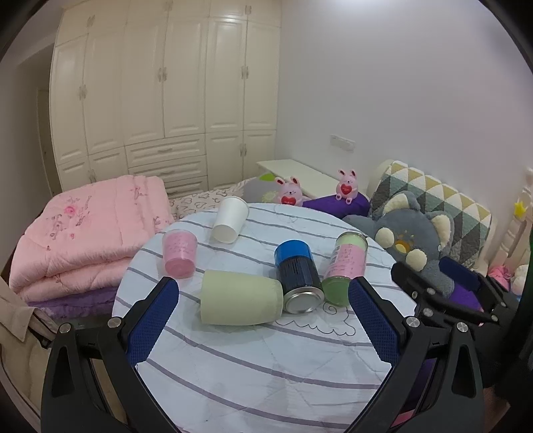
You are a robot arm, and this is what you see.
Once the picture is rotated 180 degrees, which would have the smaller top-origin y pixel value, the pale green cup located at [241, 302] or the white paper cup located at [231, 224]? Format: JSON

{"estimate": "the pale green cup"}

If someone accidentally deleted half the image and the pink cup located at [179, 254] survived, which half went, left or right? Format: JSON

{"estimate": "right"}

